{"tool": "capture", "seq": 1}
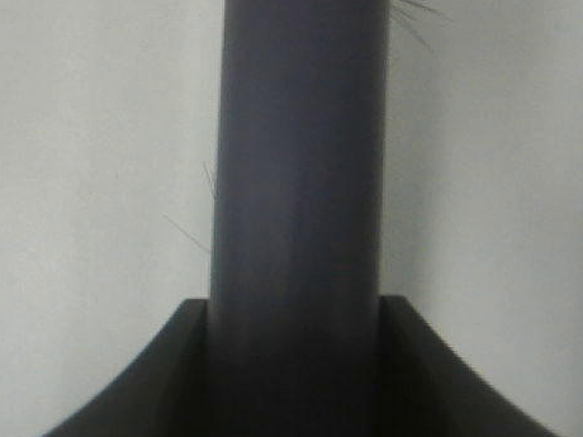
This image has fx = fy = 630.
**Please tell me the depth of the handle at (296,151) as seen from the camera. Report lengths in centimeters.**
Approximately 9.9 cm

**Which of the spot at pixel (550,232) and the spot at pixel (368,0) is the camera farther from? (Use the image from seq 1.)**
The spot at pixel (550,232)

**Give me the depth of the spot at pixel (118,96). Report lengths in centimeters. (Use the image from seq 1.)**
Approximately 24.6 cm

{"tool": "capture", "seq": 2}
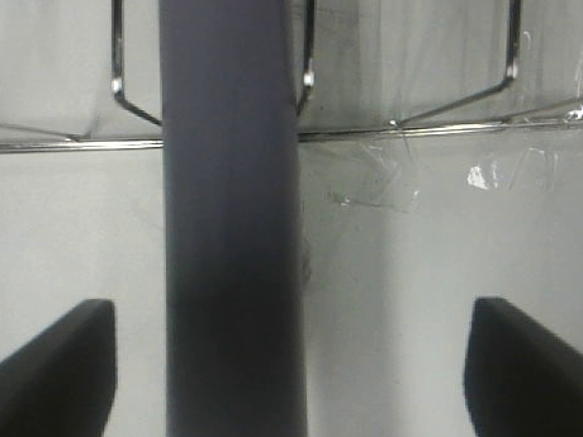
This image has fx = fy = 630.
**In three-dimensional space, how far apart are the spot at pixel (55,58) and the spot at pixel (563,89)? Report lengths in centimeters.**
Approximately 18.2 cm

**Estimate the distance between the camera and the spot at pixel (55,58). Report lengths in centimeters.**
Approximately 22.4 cm

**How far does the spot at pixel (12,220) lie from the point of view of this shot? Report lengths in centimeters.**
Approximately 23.1 cm

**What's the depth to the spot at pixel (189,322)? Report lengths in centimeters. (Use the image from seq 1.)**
Approximately 10.5 cm

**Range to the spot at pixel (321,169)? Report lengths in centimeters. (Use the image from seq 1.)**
Approximately 9.9 cm

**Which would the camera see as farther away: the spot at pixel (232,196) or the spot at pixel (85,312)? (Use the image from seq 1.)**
The spot at pixel (85,312)

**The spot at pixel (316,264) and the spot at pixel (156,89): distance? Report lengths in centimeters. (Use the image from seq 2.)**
Approximately 8.6 cm

